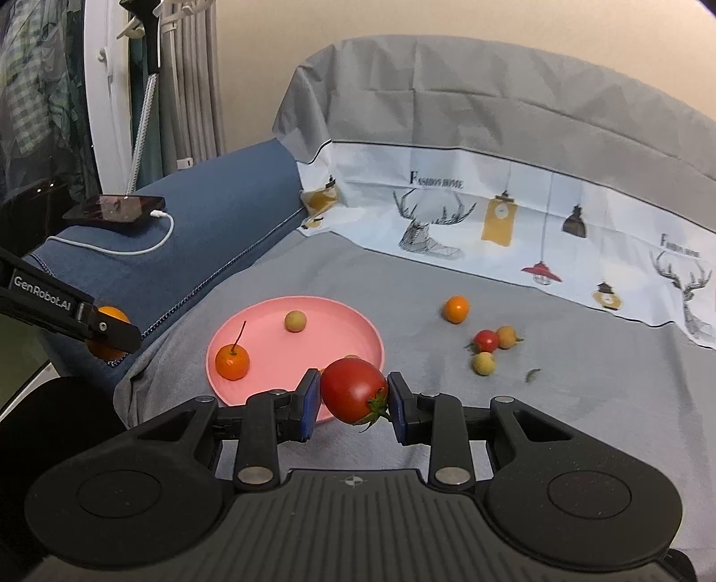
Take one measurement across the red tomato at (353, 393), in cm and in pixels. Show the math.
Physical size ~ 2.9 cm
Edges: (353, 356), (353, 425)
Size in pixels = 425 - 356 = 69 px
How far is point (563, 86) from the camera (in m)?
0.486
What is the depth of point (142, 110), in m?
0.604
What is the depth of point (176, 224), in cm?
38.6
